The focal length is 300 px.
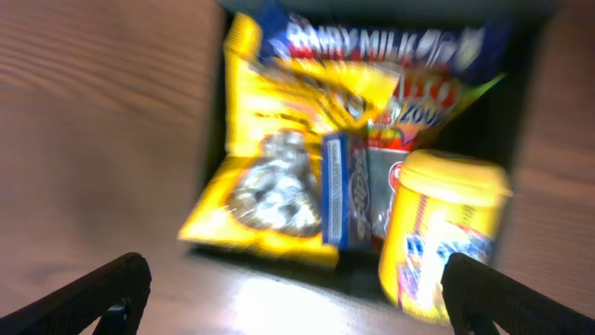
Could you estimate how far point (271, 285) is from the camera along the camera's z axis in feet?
0.948

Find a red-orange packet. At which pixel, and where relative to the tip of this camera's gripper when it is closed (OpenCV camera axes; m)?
[408, 102], offset (0.079, -0.078, 0.112)

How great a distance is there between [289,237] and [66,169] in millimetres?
290

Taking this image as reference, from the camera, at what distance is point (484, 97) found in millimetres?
237

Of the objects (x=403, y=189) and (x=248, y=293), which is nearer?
(x=403, y=189)

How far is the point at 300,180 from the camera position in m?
0.205

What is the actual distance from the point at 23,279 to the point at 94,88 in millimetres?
250

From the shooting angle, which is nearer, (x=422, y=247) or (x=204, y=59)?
(x=422, y=247)

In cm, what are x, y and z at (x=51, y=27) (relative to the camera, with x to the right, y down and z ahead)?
(-27.3, -15.5, 33.5)

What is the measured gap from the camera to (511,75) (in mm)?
233

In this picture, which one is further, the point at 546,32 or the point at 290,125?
the point at 546,32

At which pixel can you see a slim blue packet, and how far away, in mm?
(337,190), 204 mm

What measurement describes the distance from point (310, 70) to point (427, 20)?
0.078 metres

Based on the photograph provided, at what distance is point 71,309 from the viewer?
63 millimetres

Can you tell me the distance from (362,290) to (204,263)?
0.174 m

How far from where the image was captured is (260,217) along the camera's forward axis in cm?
20.7

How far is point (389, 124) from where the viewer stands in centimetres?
21.3

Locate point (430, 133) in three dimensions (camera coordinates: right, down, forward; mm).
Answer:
(96, -23, 212)

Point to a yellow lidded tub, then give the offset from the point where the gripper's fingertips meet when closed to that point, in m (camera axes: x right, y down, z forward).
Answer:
[446, 232], offset (0.084, 0.002, 0.071)

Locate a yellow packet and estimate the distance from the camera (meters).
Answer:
(270,186), 0.206 meters

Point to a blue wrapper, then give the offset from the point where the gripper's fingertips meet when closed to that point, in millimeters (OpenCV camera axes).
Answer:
(373, 42), offset (47, -110, 86)

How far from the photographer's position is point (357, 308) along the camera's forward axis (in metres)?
0.271
